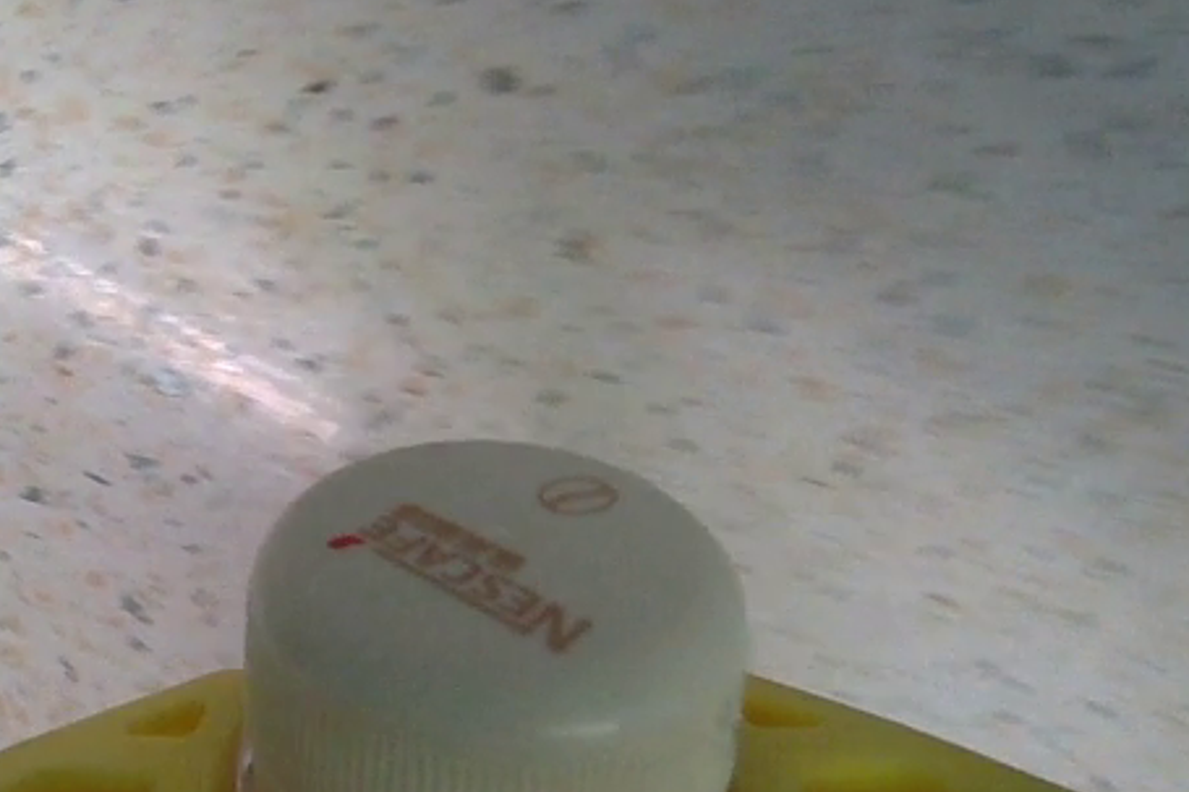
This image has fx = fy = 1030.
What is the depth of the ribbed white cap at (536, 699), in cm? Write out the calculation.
True size ≈ 3.2 cm
Opposite edges: (249, 685), (737, 709)
Apparent size = √((737 − 249)² + (709 − 685)²) = 489 px
Distance from the camera = focal length × true size / apparent size = 1030 × 3.2 / 489 = 6.7 cm
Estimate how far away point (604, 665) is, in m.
0.062
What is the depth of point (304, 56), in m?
0.128
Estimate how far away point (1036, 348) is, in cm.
14.5
